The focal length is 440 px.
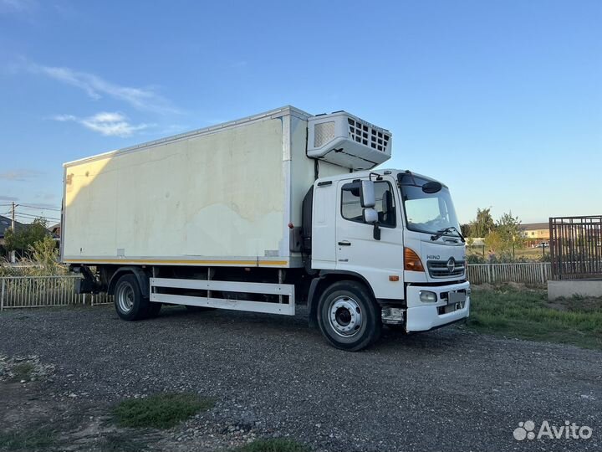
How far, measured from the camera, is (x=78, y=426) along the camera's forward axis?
13.5 ft

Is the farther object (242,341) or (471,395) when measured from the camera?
(242,341)

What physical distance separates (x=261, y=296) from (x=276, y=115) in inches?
131

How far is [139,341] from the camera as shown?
25.6 ft

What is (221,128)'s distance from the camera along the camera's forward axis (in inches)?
332

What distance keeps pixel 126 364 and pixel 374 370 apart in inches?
138

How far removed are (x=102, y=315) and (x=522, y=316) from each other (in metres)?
10.3

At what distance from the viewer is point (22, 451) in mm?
3570

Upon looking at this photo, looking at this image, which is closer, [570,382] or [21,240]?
[570,382]

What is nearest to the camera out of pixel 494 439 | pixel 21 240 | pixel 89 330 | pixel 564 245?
pixel 494 439

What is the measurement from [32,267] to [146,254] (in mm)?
9701

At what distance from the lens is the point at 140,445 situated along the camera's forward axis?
3.68 m

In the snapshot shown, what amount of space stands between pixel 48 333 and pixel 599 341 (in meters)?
10.3

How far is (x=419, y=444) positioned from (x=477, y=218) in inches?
1741

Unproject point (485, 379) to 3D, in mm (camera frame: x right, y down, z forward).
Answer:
(2247, 1870, 5305)

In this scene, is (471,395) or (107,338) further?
(107,338)

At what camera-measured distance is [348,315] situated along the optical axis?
6758 millimetres

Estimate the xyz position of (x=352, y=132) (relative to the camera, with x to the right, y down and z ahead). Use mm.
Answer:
(890, -1613, 7531)

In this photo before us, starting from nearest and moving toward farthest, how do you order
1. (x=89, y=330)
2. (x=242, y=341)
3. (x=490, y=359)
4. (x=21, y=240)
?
(x=490, y=359) < (x=242, y=341) < (x=89, y=330) < (x=21, y=240)

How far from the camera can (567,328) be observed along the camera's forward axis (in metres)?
8.75

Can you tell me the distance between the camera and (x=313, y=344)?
723 cm

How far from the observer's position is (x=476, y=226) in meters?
42.5

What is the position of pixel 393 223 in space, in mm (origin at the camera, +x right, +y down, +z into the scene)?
(1358, -31, 6398)
